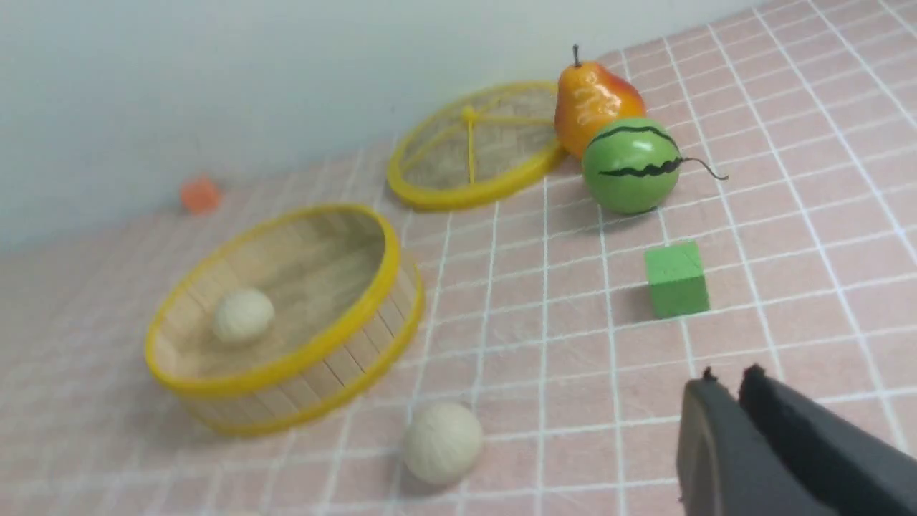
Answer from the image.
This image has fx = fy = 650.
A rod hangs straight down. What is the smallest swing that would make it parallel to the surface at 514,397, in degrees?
90 deg
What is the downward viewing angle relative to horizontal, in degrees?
37 deg
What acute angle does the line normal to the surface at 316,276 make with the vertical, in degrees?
5 deg
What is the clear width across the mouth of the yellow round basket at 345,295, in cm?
20.5 cm
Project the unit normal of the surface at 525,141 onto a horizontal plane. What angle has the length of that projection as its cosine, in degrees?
78 deg
